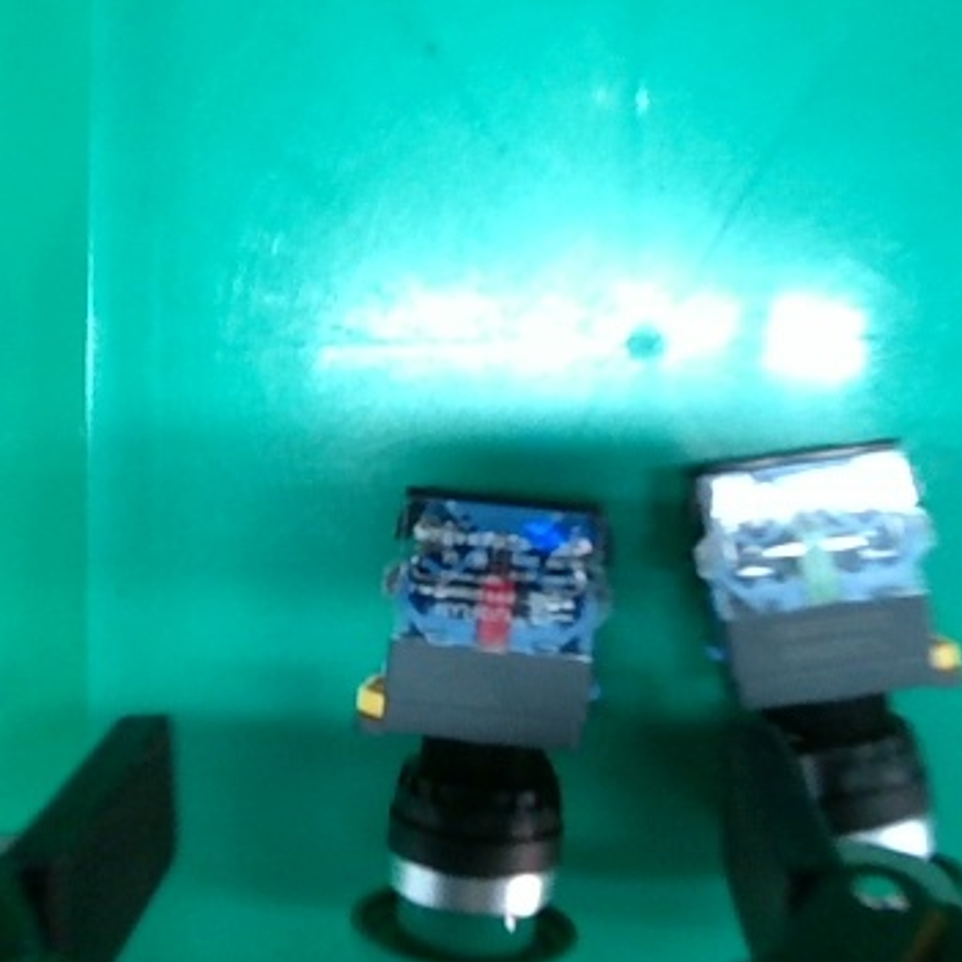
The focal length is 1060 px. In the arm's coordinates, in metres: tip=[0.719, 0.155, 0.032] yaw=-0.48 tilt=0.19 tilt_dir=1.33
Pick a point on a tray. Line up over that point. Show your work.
Tray: pixel (552, 67)
Spot straight below the gripper: (462, 748)
Gap right in the picture ≈ 0.015 m
Gap up in the picture ≈ 0.121 m
Picture right, in the arm's axes = (cos(yaw), sin(yaw)) = (cos(-0.48), sin(-0.48)) = (0.887, -0.462)
Picture up, in the arm's axes = (-sin(yaw), cos(yaw)) = (0.462, 0.887)
Move = gap right · picture right + gap up · picture up = 0.015 · (0.887, -0.462) + 0.121 · (0.462, 0.887) = (0.069, 0.100) m
Goal = tip + move = (0.719, 0.155) + (0.069, 0.100) = (0.788, 0.255) m
Distance to move = √(0.069² + 0.100²) = 0.121 m
Already lined up (within 0.02 m)? 0.121 ≥ 0.02, so no
